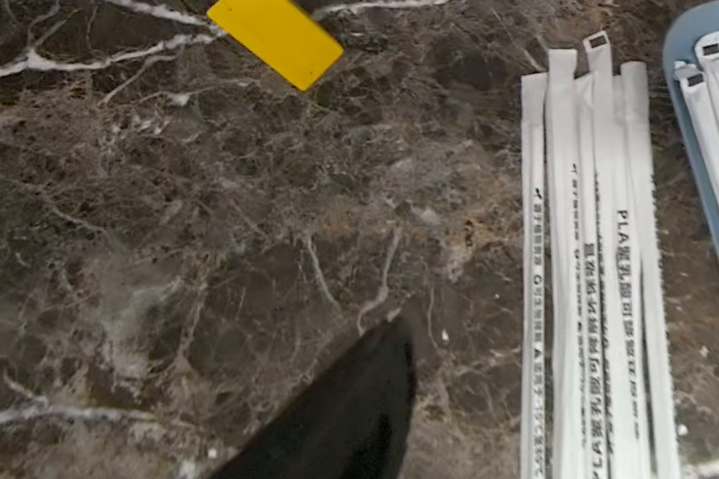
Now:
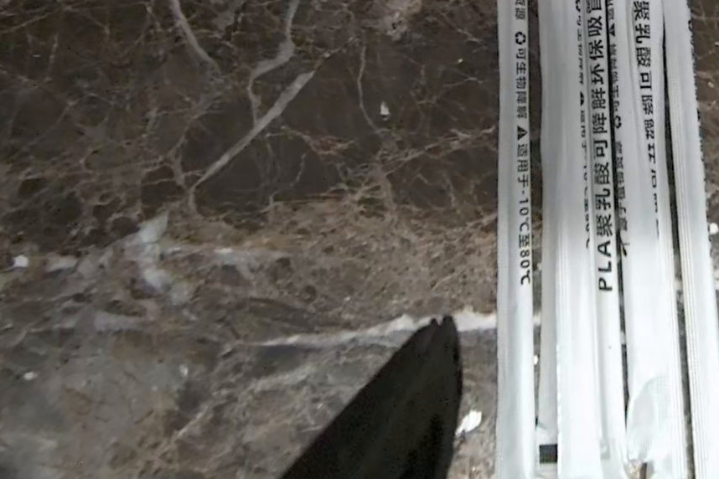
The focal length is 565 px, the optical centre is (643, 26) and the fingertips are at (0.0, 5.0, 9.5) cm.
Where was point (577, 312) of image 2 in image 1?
out of view
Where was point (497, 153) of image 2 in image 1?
[521, 368]
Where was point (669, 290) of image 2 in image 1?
out of view
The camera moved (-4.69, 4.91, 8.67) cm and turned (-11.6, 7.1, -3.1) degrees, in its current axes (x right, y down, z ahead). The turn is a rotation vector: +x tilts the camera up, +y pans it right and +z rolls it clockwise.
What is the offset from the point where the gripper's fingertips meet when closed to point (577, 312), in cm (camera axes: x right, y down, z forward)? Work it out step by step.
Match in image 1: out of view, so can't triangulate
Depth ~ 17.4 cm
Right of the camera ~ -2.0 cm
Down from the camera ~ 8.3 cm
Offset = (right, down, depth) - fingertips = (-2.0, 8.3, 17.4) - (0.0, 5.0, 9.5) = (-2.0, 3.3, 7.9) cm
Between the fingers? no
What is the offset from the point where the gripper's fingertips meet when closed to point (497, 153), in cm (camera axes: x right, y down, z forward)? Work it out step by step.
Match in image 1: (521, 368)
Lens distortion: small, but non-square pixels can throw off triangulation
Depth ~ 18.5 cm
Right of the camera ~ -4.8 cm
Down from the camera ~ 3.9 cm
Offset = (right, down, depth) - fingertips = (-4.8, 3.9, 18.5) - (0.0, 5.0, 9.5) = (-4.8, -1.1, 9.0) cm
Between the fingers? no
